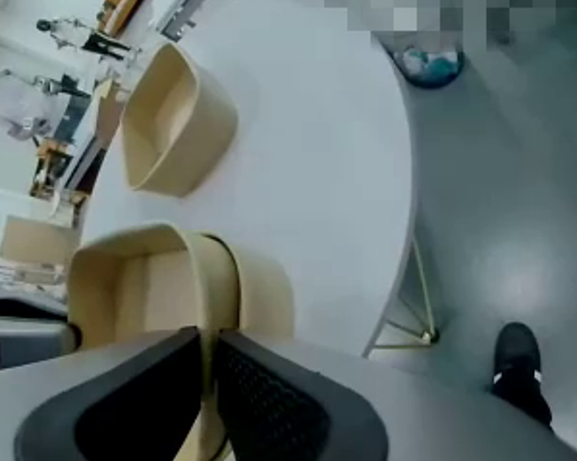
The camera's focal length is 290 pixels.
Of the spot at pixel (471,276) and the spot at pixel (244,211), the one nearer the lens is the spot at pixel (244,211).
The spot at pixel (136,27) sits 3.733 m from the camera.
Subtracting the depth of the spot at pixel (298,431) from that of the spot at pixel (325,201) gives 0.086 m.
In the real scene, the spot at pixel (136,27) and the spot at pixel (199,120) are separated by 5.419 m, point to point.
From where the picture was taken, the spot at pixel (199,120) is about 0.193 m away.
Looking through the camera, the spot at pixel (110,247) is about 0.176 m away.
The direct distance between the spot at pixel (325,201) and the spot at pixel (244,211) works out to 0.063 m.
